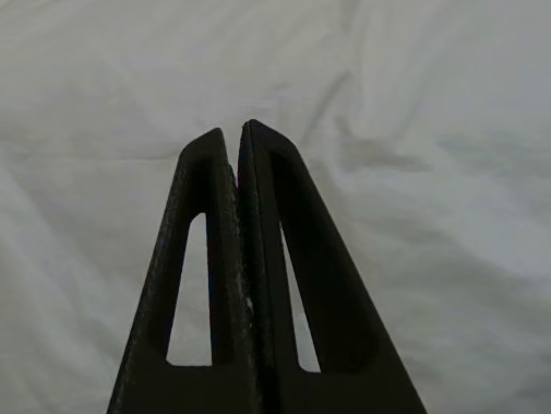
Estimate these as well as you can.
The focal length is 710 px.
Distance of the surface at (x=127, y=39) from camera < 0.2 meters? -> no
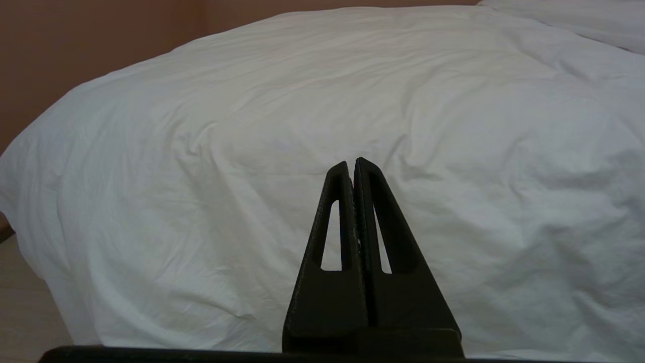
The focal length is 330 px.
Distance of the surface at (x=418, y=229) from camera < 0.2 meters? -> no
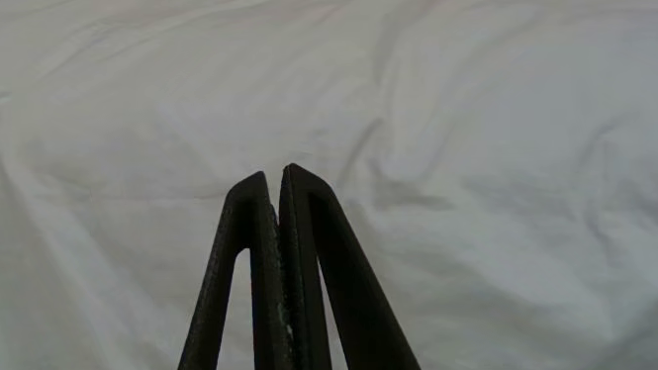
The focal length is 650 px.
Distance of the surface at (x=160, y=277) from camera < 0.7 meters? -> yes
